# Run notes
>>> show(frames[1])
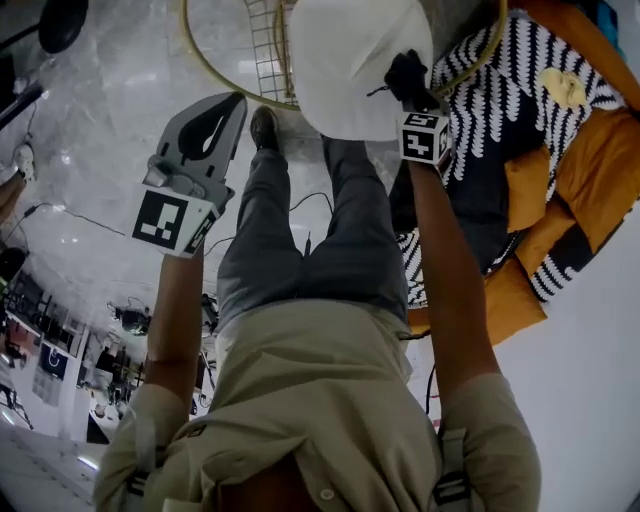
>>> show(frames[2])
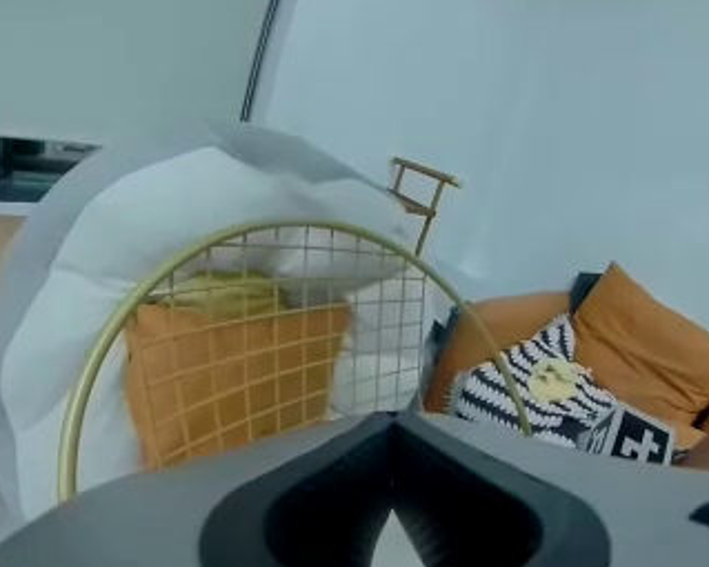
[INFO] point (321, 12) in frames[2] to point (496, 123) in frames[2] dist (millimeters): 936
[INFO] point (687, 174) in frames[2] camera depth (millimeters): 783
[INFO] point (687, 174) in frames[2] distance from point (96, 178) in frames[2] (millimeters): 1537
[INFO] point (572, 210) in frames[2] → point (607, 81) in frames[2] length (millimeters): 548
